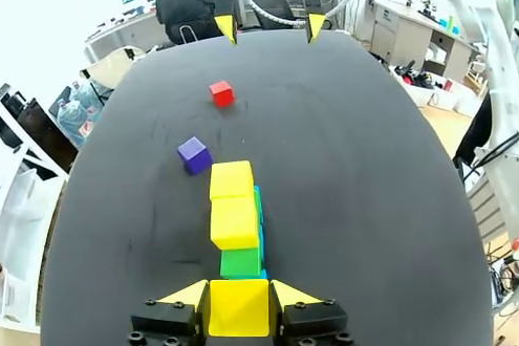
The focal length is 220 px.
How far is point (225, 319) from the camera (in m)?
0.10
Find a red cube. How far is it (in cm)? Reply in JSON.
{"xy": [222, 92], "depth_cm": 32.5}
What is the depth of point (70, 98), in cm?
149.9
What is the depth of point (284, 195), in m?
0.25
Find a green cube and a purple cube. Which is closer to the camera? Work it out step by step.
Green cube: pixel (241, 263), depth ~ 16.2 cm
Purple cube: pixel (194, 153), depth ~ 26.2 cm
Compare the depths: 16.2 < 26.2
Answer: green cube
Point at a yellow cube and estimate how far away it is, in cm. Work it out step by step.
Pixel: (234, 220)
Opposite edges: (231, 198), (235, 249)
Size in pixels = sqrt((235 - 231)**2 + (249 - 198)**2) = 51 px
Real size ~ 3.6 cm
Distance from the camera = focal length * real size / size in pixels = 220 * 3.6 / 51 = 15.5 cm
